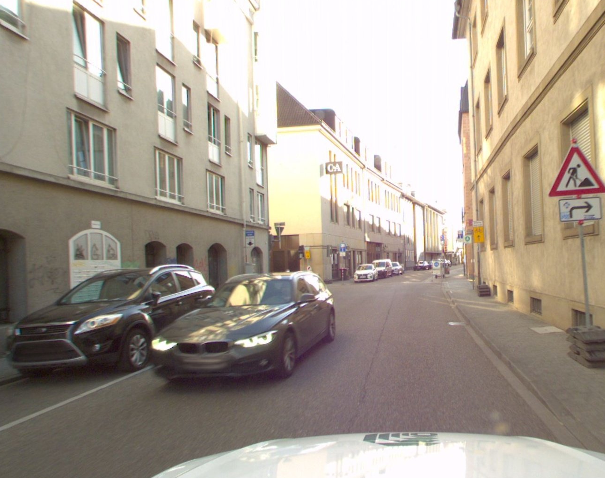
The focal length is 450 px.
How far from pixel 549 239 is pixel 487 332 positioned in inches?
95.0

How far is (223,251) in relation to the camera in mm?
19629

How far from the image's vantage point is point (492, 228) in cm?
1633

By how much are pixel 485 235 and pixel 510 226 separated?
3.97 m

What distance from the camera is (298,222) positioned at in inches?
1441

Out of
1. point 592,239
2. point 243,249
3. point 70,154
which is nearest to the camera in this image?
point 592,239

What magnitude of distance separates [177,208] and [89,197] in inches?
148

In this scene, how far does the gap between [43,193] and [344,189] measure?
33626 mm

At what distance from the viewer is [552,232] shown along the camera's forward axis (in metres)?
8.62

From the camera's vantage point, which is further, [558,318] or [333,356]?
[558,318]

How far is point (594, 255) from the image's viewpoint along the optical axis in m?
6.51

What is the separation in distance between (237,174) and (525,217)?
44.5 feet

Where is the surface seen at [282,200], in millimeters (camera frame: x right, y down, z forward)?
(-1221, -2941, 37107)

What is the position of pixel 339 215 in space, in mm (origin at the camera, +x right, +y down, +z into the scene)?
(3611, -2017, 40843)

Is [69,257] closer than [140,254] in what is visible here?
Yes

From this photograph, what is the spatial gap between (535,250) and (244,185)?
14608 mm

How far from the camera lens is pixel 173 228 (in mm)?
15738

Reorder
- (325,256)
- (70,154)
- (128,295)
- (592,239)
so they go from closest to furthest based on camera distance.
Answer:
(592,239)
(128,295)
(70,154)
(325,256)

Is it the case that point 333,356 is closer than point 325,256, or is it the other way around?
point 333,356

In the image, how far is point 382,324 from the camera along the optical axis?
36.6 ft

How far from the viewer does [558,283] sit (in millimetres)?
8376

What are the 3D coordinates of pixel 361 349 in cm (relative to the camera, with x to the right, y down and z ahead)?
(111, 197, 808)

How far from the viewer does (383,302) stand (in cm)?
1707
